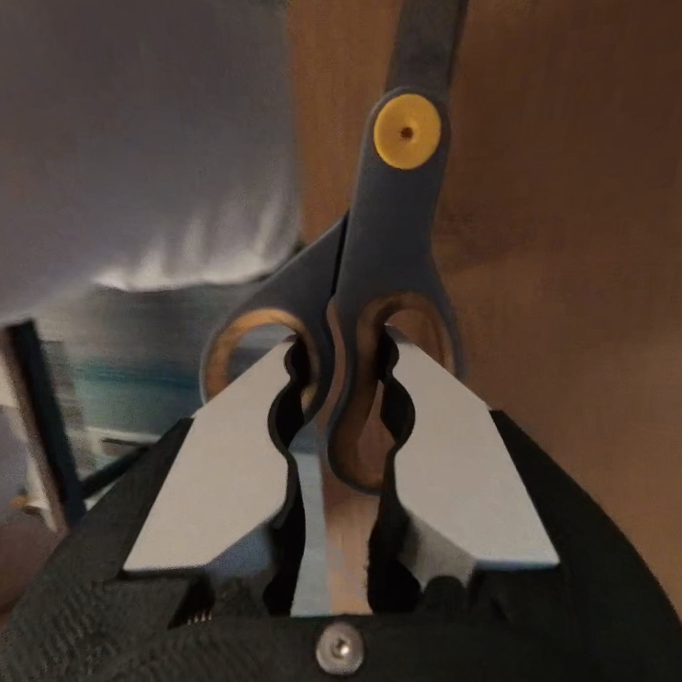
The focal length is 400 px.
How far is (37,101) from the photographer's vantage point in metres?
0.188

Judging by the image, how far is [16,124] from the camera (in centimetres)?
18.3

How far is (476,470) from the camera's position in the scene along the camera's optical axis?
7.8cm

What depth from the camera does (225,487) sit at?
0.075 m

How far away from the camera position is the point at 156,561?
0.062 m

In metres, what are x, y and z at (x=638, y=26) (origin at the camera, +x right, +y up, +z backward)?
(0.089, 0.093, -0.126)

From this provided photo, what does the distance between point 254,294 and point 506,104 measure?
0.107 meters

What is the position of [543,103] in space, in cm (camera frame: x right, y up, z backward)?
(6.7, 7.7, -13.8)

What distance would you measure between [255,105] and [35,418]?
1.217 m

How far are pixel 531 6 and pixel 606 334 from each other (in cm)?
11.0

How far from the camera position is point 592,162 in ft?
0.449

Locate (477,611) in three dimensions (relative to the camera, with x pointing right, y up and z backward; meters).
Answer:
(0.022, -0.043, -0.061)

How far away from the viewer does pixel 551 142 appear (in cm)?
14.0

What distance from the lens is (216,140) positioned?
27.4 centimetres

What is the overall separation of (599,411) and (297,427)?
0.119 m

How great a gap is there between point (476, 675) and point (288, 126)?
0.342 metres

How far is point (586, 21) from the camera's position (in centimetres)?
13.0

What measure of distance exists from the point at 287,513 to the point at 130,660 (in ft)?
0.098
